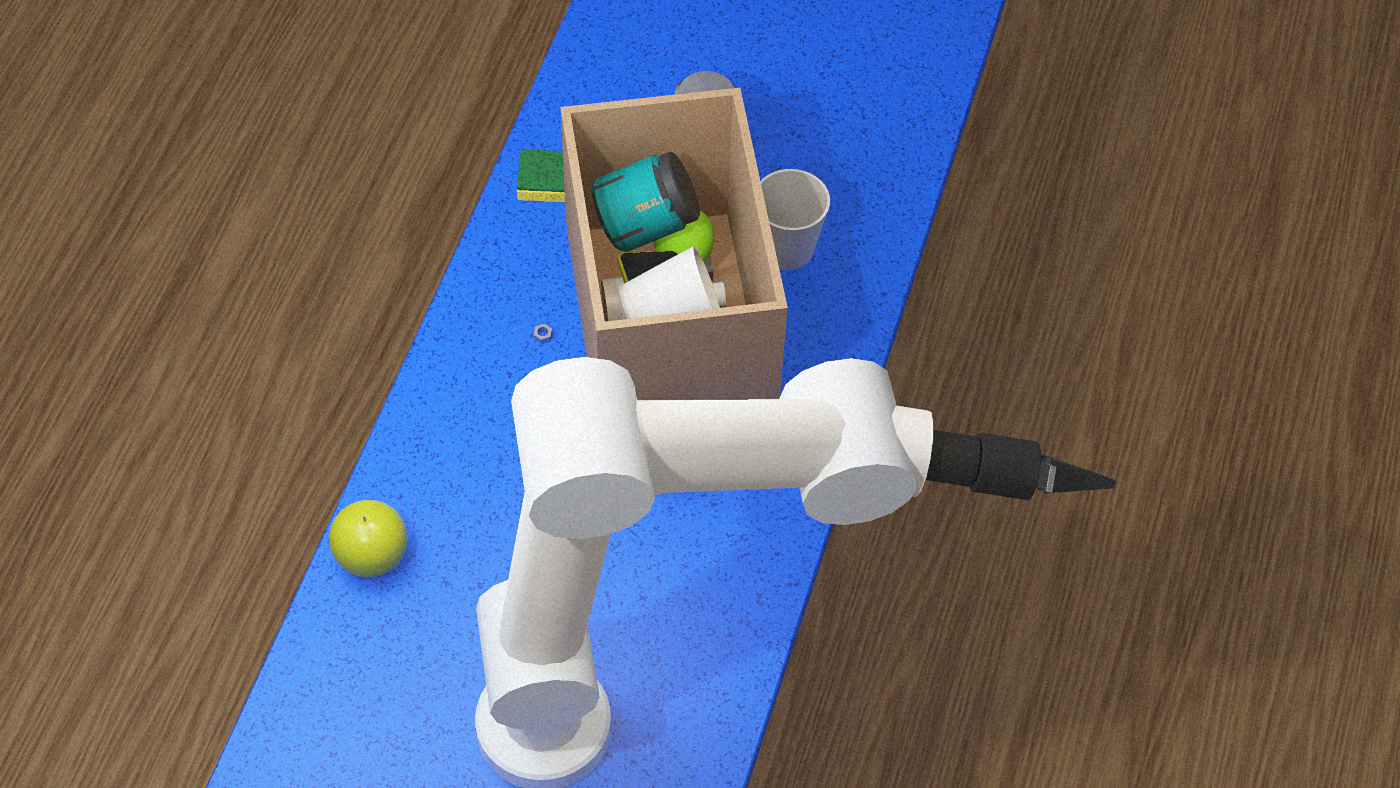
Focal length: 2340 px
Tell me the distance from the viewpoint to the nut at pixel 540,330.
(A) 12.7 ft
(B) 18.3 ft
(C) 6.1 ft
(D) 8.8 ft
(D)
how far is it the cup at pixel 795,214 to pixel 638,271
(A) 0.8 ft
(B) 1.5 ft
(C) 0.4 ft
(A)
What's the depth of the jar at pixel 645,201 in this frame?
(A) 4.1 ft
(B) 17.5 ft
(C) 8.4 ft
(C)
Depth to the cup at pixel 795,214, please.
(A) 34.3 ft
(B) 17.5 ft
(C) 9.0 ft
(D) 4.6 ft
(C)
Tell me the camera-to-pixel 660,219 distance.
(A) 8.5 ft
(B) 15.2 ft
(A)
